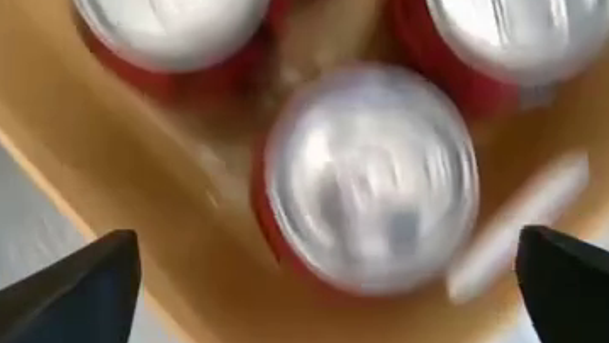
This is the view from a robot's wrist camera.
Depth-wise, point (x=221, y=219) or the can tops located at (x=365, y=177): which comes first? The can tops located at (x=365, y=177) is nearer.
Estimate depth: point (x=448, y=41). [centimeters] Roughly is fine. Point (x=448, y=41) sits about 16 centimeters away.
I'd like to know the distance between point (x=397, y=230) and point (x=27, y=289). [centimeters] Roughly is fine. They're about 10 centimeters apart.
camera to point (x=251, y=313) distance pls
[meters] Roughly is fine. Point (x=251, y=313) sits about 0.19 meters away.
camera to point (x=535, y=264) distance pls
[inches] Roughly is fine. Approximately 4 inches.
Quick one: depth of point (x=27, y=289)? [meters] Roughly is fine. I'd estimate 0.08 meters.
